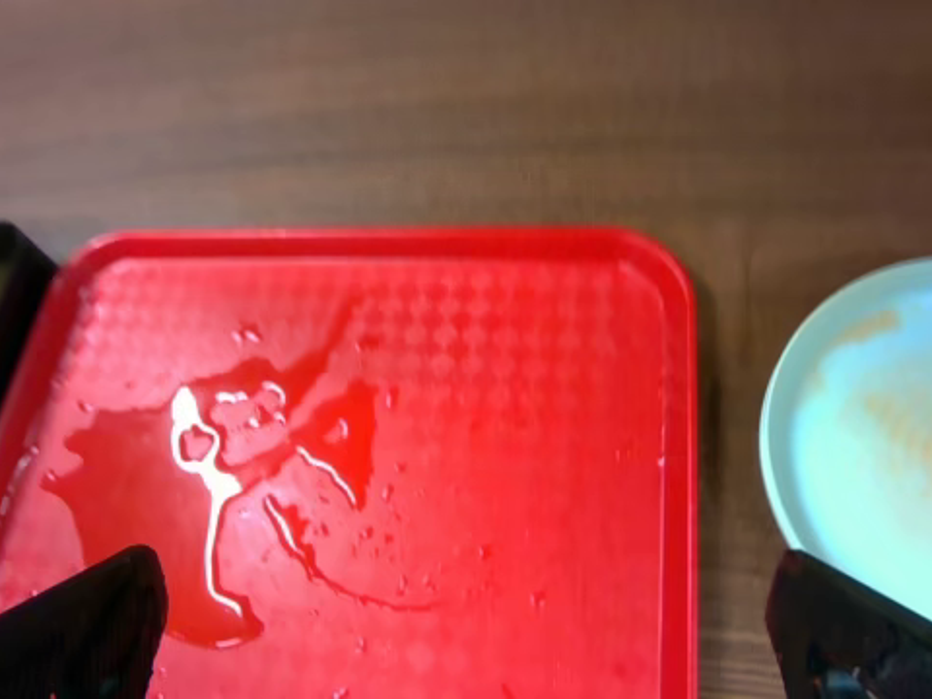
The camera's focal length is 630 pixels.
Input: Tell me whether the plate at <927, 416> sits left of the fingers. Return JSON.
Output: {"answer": false}
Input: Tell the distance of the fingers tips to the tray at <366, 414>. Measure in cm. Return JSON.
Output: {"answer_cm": 26.3}
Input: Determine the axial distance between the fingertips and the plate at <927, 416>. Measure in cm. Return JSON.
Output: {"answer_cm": 17.9}
